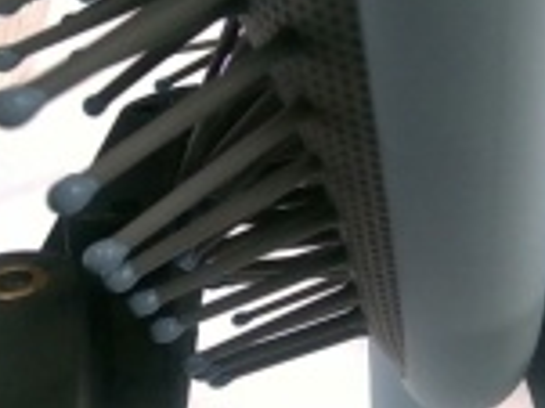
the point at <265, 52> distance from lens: 6.8 cm
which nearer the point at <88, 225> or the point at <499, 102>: the point at <499, 102>
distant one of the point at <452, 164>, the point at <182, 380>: the point at <182, 380>
